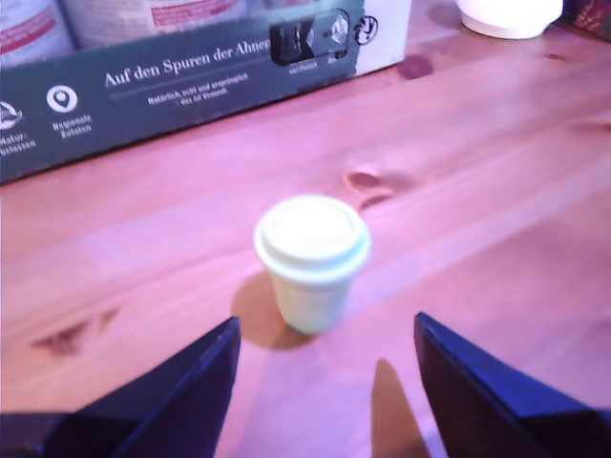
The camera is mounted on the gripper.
- How far off is the spot at pixel (508, 401) from whoever took this picture?
- 81 mm
- Estimate the camera's range to the spot at pixel (52, 78).
- 197 mm
- Camera-to-reddish-brown wooden desk located at (496, 171) range?
- 227 mm
- Please report the distance between the lens and the spot at pixel (397, 405).
- 139 mm
- Between the spot at pixel (129, 160) and the spot at pixel (311, 388), which is further from where the shot was taken?
- the spot at pixel (129, 160)
